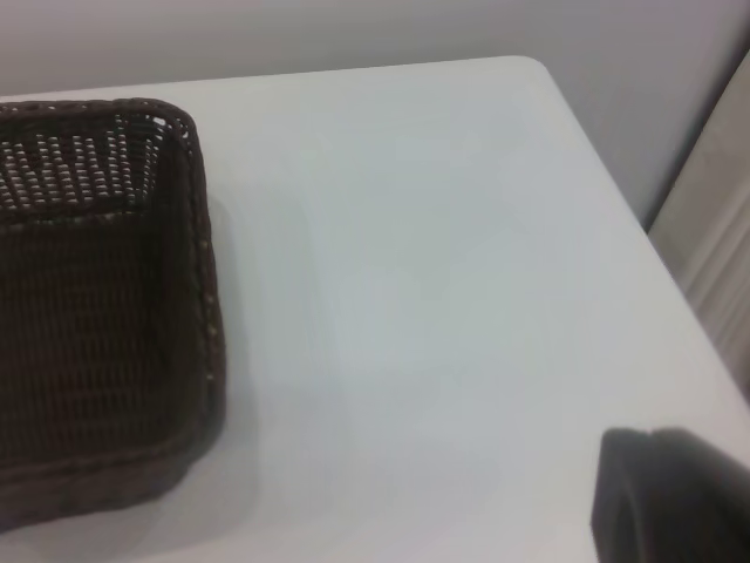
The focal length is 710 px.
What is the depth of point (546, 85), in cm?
68.2
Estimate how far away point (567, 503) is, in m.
0.424
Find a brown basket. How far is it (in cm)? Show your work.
Position in the image: (113, 337)
Edge pixels: (112, 102), (112, 508)
Apparent span = 508 - 102 = 406 px
Actual span ≈ 27.1 cm
Depth = focal length * actual span / apparent span = 710 * 27.1 / 406 = 47.4 cm
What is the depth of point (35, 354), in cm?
47.2
